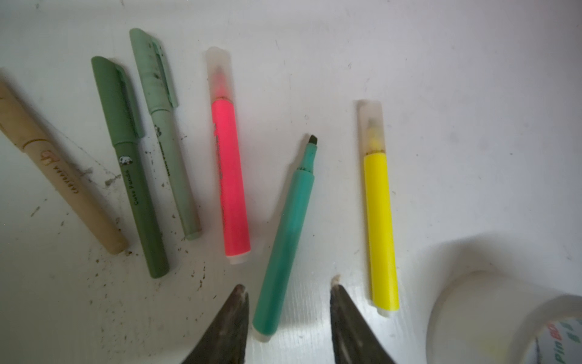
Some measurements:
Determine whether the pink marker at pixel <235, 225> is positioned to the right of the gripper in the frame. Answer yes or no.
no
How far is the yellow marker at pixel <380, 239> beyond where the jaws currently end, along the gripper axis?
That'd be 4.2 cm.
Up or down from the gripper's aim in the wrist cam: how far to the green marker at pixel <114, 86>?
It's 8.0 cm up.
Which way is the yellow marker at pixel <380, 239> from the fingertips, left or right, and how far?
Approximately 6.1 cm to the right.
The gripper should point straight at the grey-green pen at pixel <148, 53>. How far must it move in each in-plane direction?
9.3 cm to the left and 9.8 cm up to line up with the grey-green pen.
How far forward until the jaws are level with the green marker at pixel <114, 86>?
About 8.1 cm.
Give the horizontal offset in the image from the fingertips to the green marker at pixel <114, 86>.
From here, 11.1 cm to the left.
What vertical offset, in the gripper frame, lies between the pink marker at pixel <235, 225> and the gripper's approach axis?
0.9 cm up relative to the gripper axis.
